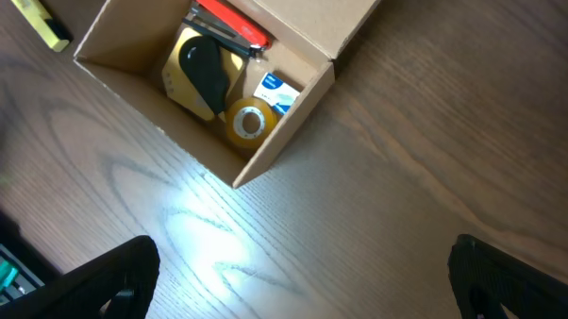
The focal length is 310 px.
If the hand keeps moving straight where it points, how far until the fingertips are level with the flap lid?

Only counting the approach direction, the flap lid is forward of the fingertip plane by 18.7 cm.

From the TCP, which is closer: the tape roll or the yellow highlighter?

Of the tape roll and the yellow highlighter, the manipulator's fingertips sit nearer to the tape roll.

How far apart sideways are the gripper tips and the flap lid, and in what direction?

For the fingers to line up with the flap lid, the hand should shift 1.8 cm right.

